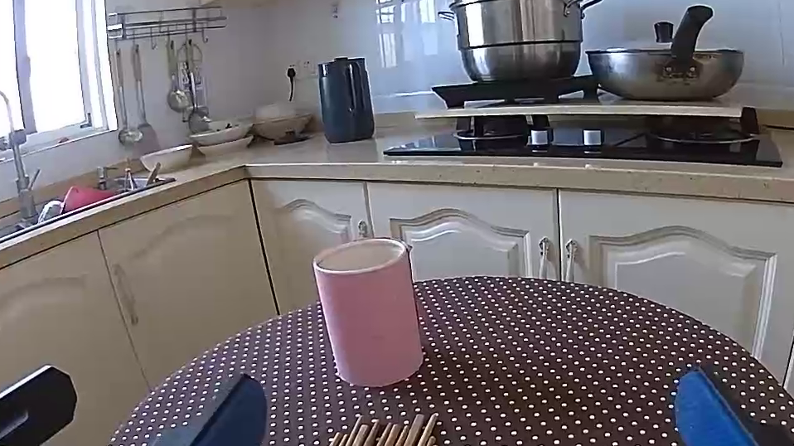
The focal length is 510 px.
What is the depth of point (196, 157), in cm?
149.5
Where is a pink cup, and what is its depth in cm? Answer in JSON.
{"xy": [365, 282], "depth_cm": 40.0}
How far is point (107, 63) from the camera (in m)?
1.289
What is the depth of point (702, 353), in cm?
42.2
